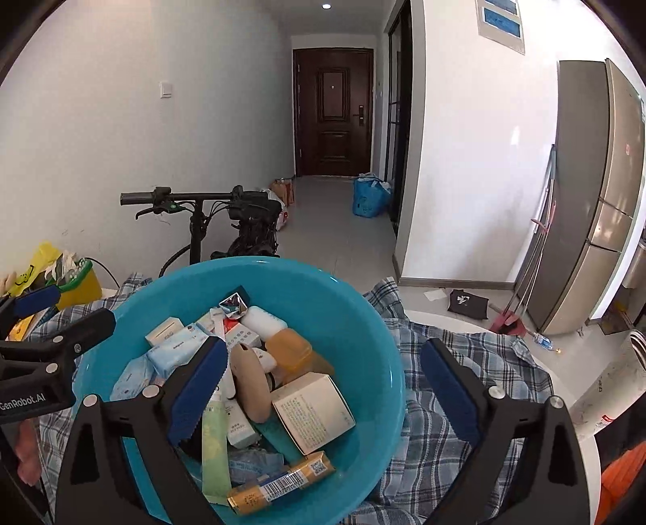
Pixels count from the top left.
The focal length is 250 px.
Question: What is the distance between the camera and the spot at <254, 195>, in mm? Roughly is fine.
Answer: 789 mm

Question: How much further from the camera does the spot at <446, 186> appear to be than the plaid cloth located at <444, 444>, in mm? Roughly is fine.
Answer: 1021 mm

